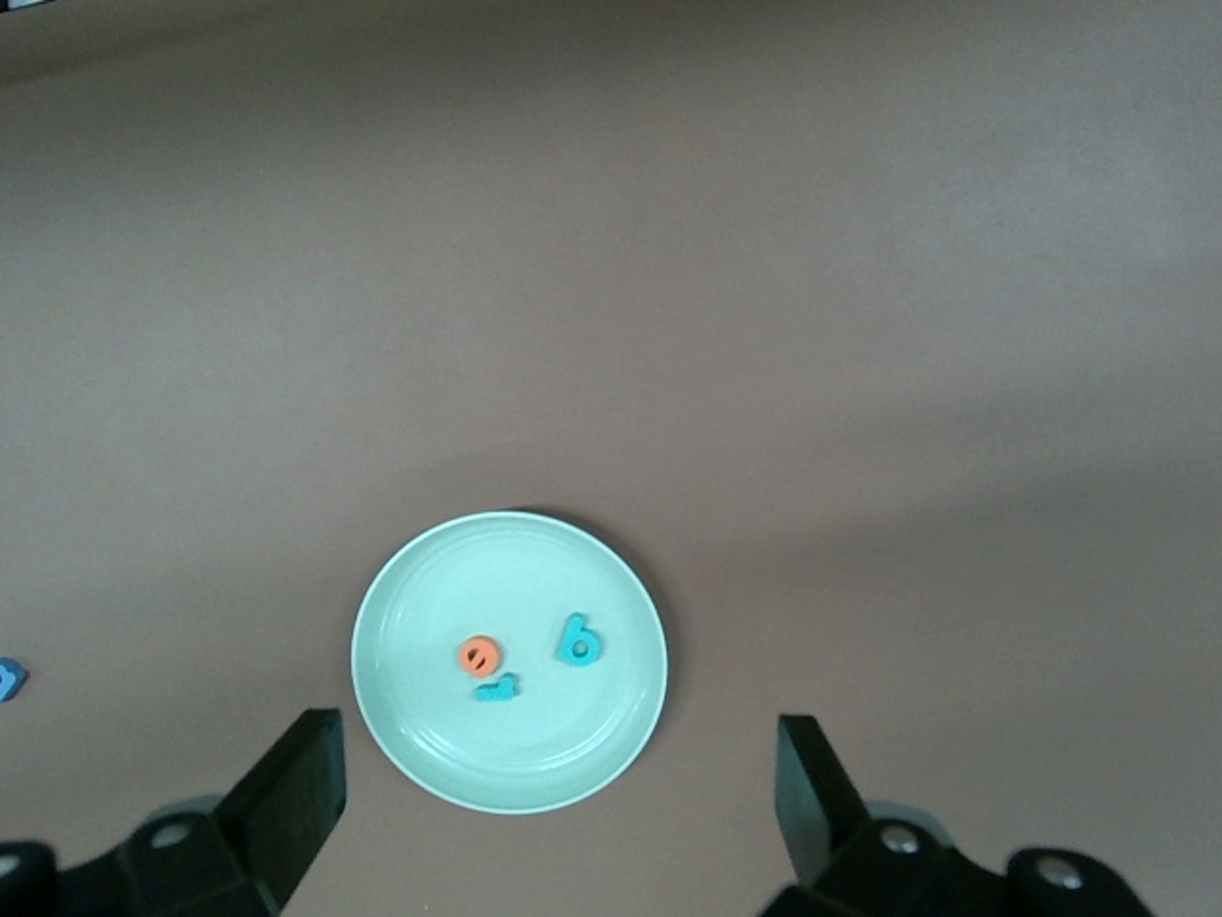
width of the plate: 20 centimeters
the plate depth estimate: 49 centimeters
